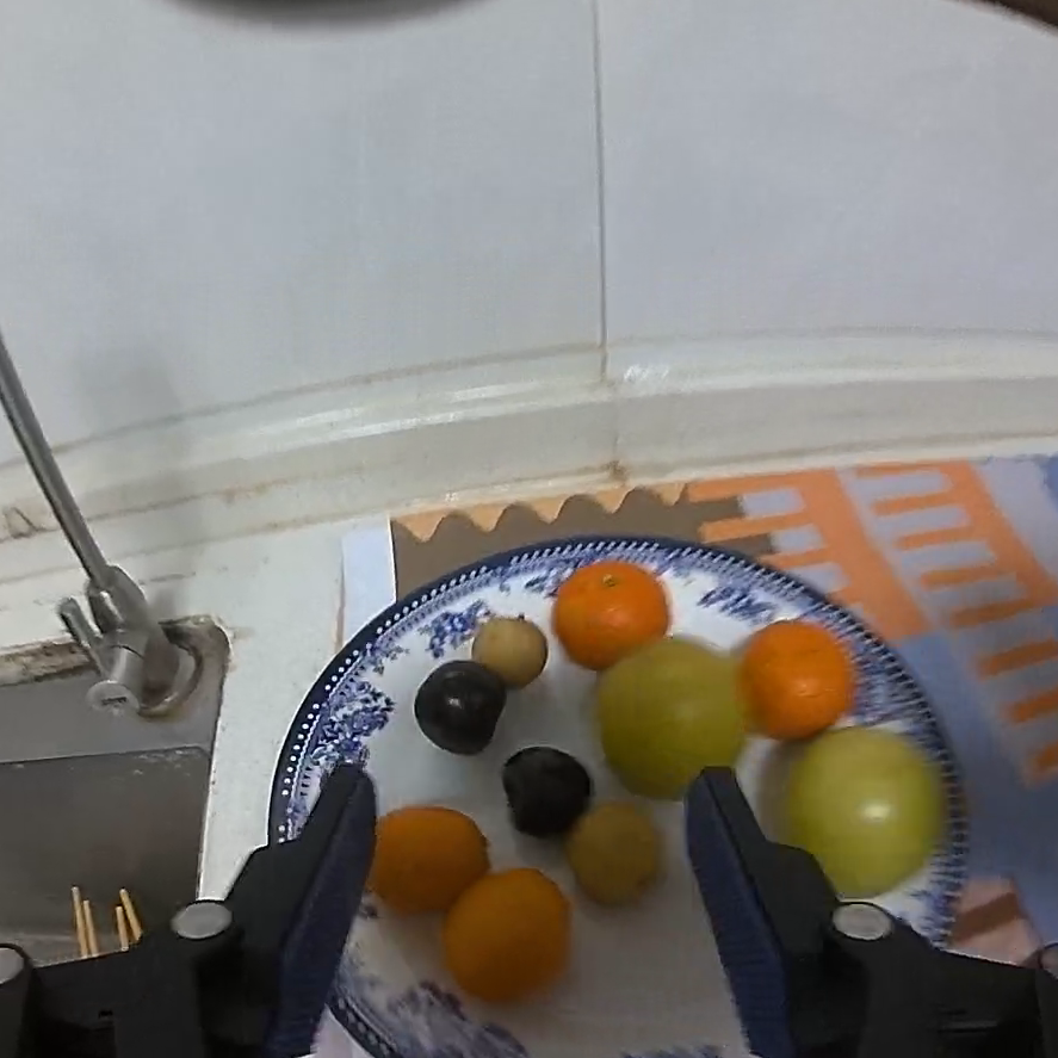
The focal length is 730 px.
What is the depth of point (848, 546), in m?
0.300
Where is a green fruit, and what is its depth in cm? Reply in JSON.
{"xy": [668, 703], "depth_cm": 19.8}
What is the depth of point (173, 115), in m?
0.211
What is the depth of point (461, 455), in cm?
32.9
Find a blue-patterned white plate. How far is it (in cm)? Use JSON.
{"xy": [635, 1047], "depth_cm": 16.0}
